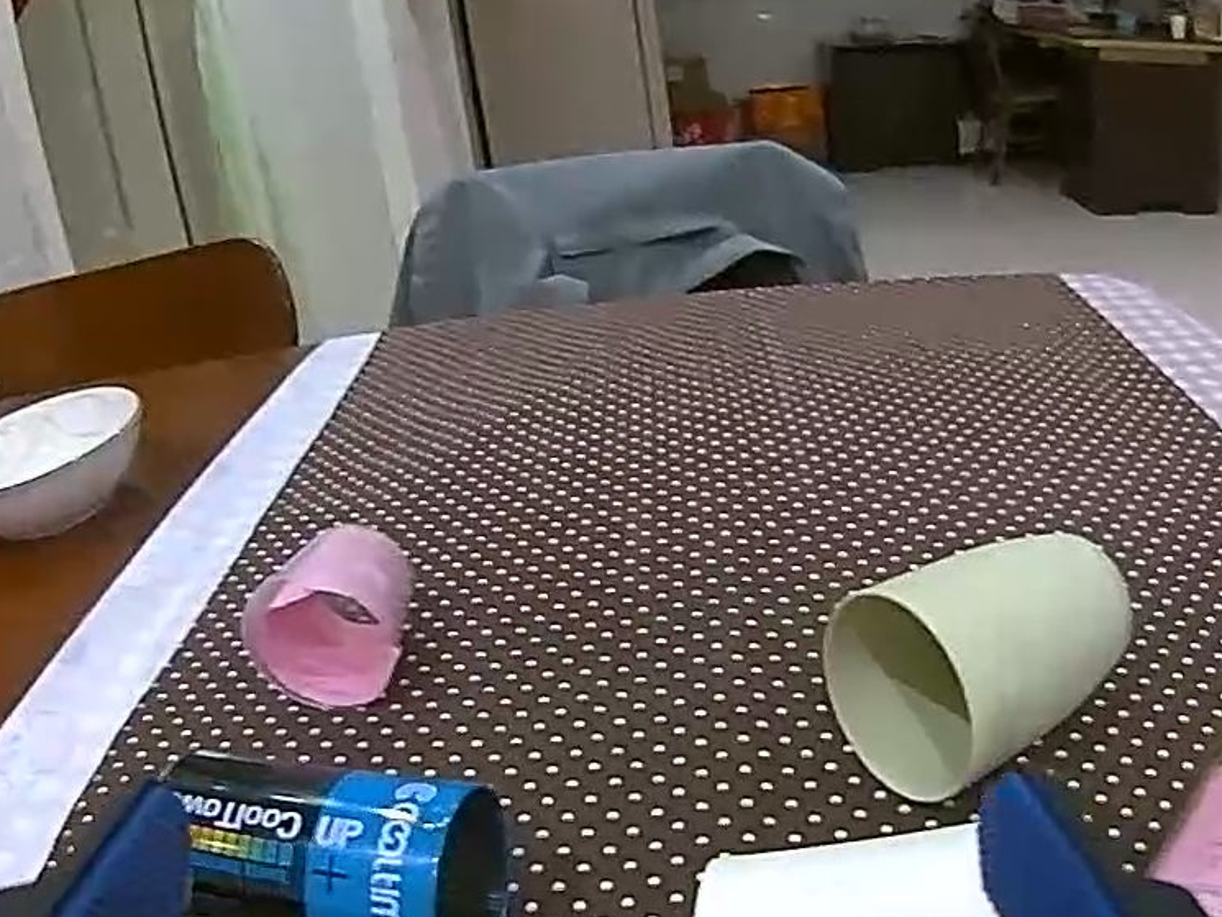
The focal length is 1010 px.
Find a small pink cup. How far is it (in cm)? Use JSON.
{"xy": [333, 615], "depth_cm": 42.9}
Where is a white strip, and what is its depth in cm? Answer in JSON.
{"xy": [112, 670], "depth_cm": 48.1}
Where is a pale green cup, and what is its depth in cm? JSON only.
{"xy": [973, 661], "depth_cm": 30.0}
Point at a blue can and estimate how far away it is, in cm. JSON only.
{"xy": [341, 866], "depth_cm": 27.7}
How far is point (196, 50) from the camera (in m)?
2.006
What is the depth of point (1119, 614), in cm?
33.7
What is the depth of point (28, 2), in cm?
190.0
